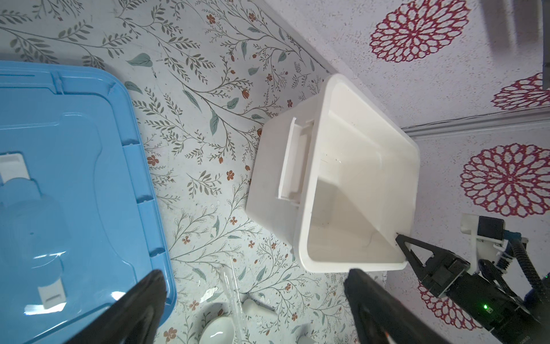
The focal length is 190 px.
Operator: Quick check: the white bin wider than 0.098 m? (Y/N)
Robot: Y.
Operator: Please report the distance between the lens and the blue lid.
Robot: Estimated at 0.237 m.
